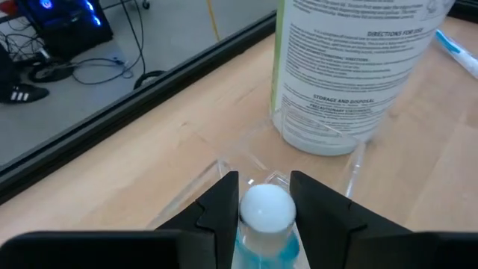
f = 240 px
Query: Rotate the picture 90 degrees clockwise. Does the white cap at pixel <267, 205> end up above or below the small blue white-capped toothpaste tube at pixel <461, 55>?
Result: Above
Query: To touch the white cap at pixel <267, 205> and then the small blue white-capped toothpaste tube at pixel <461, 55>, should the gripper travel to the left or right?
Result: Right
